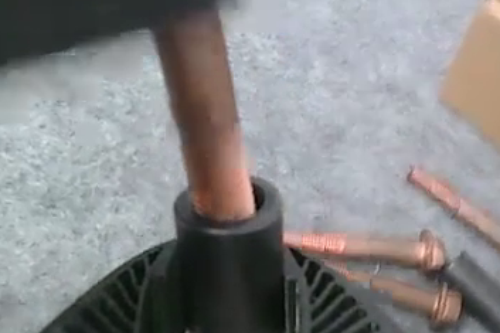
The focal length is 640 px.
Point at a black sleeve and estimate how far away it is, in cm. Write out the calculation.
Location: (231, 288)
Opposite edges: (181, 287), (285, 280)
Span in pixels = √((285 - 181)² + (287 - 280)²) = 104 px
Actual span ≈ 2.0 cm
Depth = focal length × actual span / span in pixels = 640 × 2.0 / 104 = 12.3 cm
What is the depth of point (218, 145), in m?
0.110
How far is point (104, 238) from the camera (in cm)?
28.1
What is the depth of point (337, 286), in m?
0.113
